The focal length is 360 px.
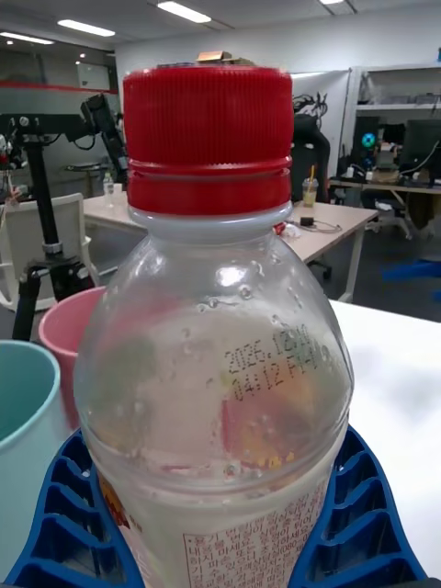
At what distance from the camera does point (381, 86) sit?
560.7 cm

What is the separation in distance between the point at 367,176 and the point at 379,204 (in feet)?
5.074

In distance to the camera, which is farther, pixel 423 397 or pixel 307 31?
pixel 307 31

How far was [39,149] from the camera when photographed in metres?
0.744

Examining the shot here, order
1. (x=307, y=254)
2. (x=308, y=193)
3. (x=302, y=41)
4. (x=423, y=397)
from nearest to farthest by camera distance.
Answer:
(x=423, y=397) < (x=307, y=254) < (x=308, y=193) < (x=302, y=41)

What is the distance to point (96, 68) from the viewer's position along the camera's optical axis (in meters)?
7.256

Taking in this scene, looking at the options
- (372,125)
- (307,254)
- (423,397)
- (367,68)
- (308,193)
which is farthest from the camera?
(367,68)

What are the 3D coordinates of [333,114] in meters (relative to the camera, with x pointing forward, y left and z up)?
(5.368, -1.726, 2.725)

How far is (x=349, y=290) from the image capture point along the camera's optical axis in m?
2.438

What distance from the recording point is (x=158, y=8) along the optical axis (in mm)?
5626

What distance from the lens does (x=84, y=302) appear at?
456mm

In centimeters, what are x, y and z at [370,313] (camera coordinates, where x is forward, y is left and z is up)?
(85.5, -36.1, -4.3)

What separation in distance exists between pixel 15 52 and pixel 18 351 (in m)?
7.975

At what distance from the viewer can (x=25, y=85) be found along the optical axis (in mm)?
6395

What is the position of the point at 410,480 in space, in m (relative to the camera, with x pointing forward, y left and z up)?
(0.451, -0.242, -0.233)

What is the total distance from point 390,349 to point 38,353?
637 mm

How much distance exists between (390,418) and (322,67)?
6902 mm

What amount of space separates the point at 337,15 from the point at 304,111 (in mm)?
1677

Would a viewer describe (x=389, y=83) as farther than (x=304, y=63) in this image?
No

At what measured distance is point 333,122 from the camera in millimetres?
5408

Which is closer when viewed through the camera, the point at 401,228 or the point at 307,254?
the point at 307,254

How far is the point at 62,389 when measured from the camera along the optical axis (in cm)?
36.0

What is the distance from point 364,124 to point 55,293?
3.339m
